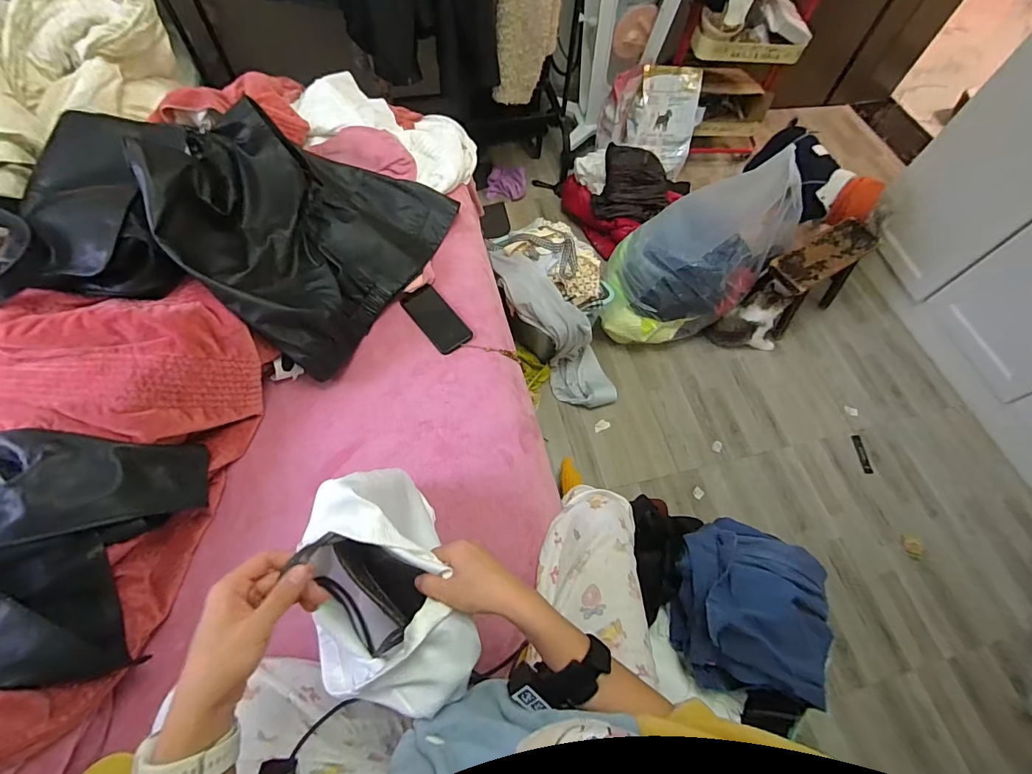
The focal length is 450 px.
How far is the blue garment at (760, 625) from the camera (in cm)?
77.9
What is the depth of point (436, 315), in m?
0.919
